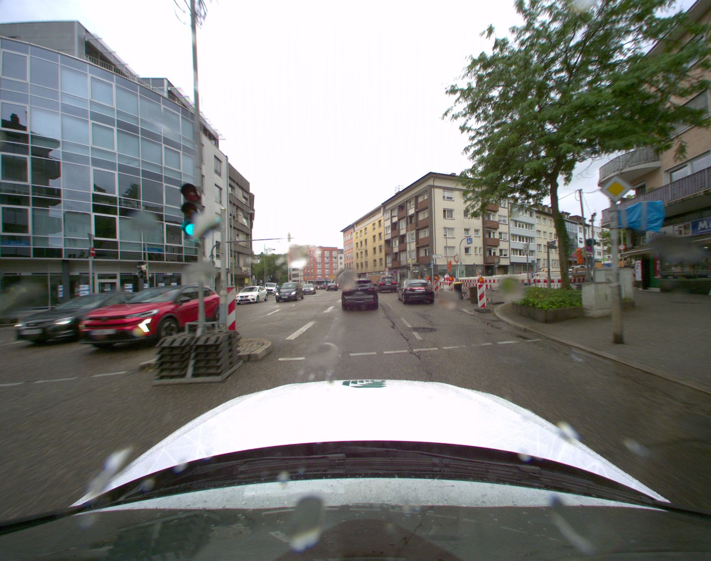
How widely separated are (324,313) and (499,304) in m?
8.64

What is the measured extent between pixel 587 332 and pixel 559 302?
69.0 inches

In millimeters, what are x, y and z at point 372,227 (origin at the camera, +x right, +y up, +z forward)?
(2765, 11753, 61485)

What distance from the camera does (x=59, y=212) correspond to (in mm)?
16682

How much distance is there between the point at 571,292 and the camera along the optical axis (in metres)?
9.04

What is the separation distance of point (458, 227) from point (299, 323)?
3811cm

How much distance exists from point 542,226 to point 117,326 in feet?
219

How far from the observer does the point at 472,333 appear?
7221mm

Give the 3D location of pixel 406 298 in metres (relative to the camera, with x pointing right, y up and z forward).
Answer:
(2.54, -1.05, 14.57)

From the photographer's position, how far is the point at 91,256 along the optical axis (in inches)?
682

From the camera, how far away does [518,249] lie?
4964 cm

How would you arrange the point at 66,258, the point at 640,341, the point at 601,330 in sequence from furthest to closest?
the point at 66,258, the point at 601,330, the point at 640,341

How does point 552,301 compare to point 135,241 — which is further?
point 135,241

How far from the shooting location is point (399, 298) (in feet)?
57.8

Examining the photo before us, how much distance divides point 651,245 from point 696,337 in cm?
1232

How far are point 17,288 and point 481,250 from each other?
51844 millimetres

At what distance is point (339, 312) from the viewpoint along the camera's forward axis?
12496 mm

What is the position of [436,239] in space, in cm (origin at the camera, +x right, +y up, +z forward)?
(1149, 597, 4042)

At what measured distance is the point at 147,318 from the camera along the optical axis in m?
6.63

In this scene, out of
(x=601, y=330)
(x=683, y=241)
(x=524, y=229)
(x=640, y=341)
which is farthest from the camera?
(x=524, y=229)

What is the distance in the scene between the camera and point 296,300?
22.1 m

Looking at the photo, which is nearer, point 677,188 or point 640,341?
point 640,341

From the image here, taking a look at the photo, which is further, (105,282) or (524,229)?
(524,229)
